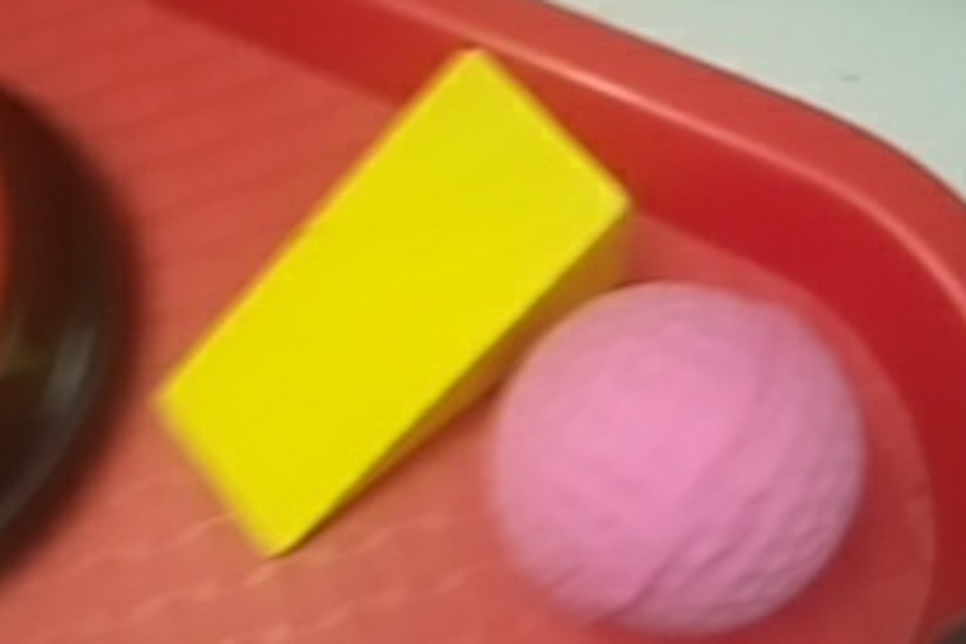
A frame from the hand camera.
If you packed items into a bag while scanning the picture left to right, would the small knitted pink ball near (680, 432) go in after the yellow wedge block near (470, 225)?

yes

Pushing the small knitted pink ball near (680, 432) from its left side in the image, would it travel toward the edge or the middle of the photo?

the edge

